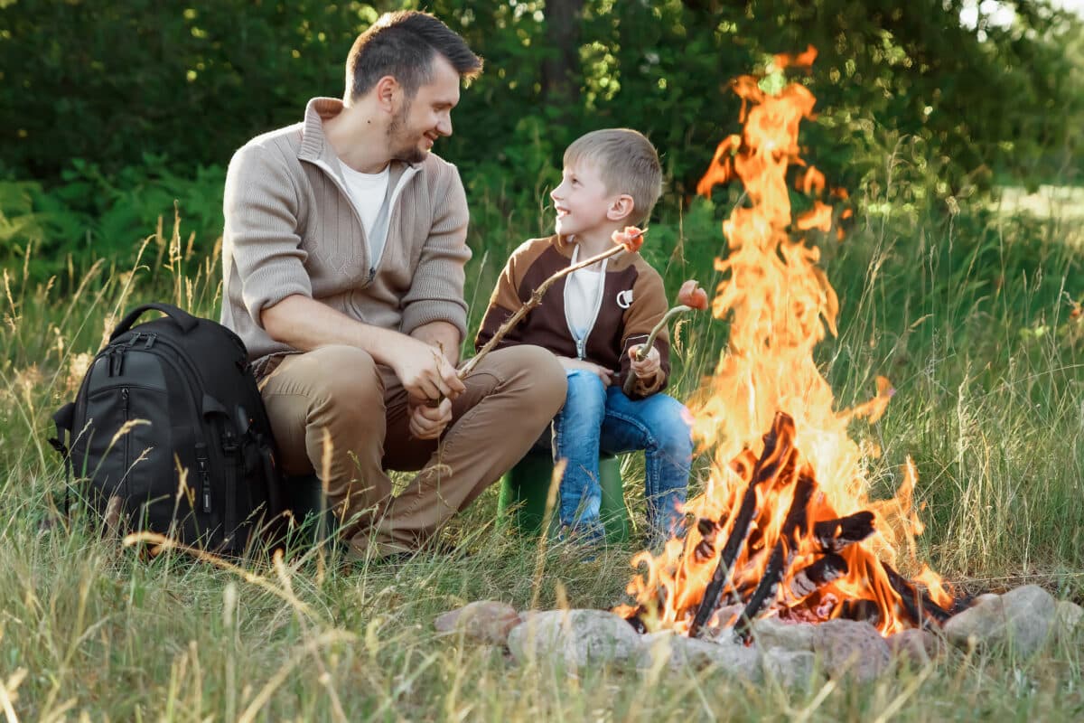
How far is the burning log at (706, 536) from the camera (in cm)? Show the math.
Edges: (707, 518), (705, 558)
Physical size ≈ 9.3 cm
Size in the image = √((707 − 705)² + (558 − 518)²) = 40 px
Focal length ≈ 1300 px
Depth = focal length × physical size / size in the image = 1300 × 9.3 / 40 = 302.3 cm
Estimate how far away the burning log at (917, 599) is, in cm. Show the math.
Edges: (881, 563), (946, 620)
Physical size ≈ 20.0 cm
Size in the image = √((946 − 881)² + (620 − 563)²) = 86 px
Depth = focal length × physical size / size in the image = 1300 × 20.0 / 86 = 302.3 cm
